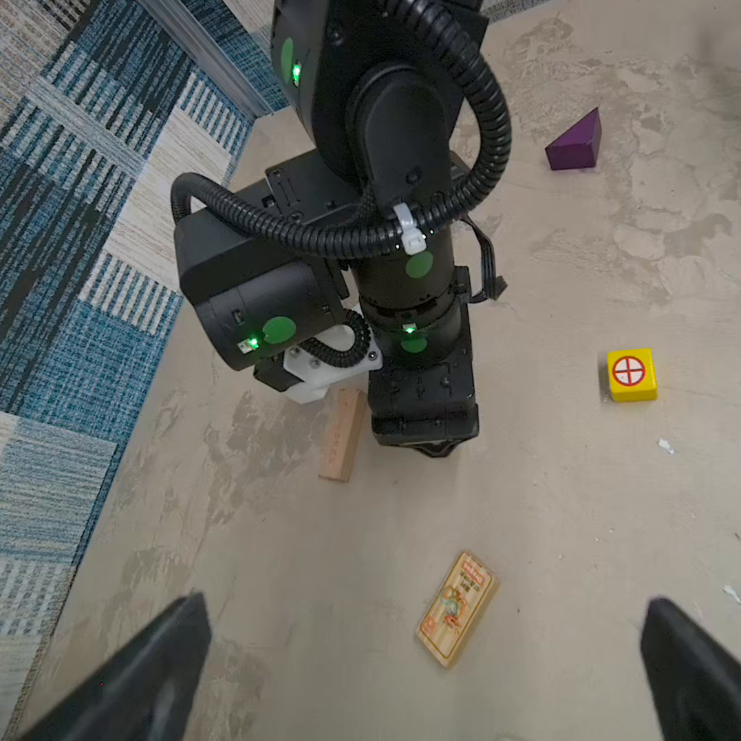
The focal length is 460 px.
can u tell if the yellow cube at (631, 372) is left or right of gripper Pretty sure it's right.
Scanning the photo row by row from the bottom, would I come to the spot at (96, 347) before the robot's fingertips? No.
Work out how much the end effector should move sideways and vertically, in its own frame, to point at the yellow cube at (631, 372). Move 0.145 m to the right and 0.087 m down.
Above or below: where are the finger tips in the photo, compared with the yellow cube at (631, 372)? In the photo, the finger tips are below the yellow cube at (631, 372).
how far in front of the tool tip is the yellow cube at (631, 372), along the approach 0.202 m from the fingertips.
